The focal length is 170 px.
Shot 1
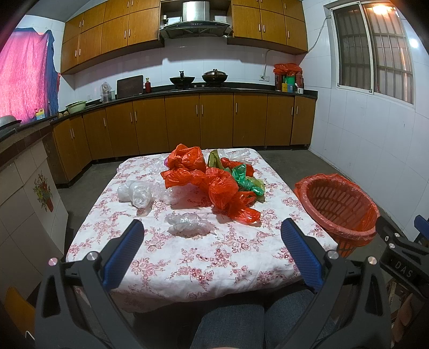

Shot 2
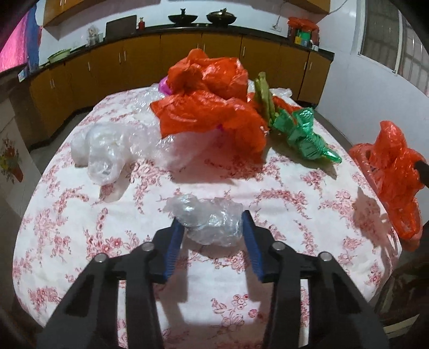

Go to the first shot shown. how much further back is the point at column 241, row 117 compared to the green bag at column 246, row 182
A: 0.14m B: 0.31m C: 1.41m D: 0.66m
C
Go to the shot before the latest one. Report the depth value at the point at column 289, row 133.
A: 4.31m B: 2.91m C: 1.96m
C
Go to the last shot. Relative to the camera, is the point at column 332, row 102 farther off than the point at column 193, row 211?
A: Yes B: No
A
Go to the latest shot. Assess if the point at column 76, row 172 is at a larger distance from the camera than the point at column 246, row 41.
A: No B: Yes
A
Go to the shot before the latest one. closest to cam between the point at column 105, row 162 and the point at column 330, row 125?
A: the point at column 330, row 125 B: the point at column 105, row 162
A
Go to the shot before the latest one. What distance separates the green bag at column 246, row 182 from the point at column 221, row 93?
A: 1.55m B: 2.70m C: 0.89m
A
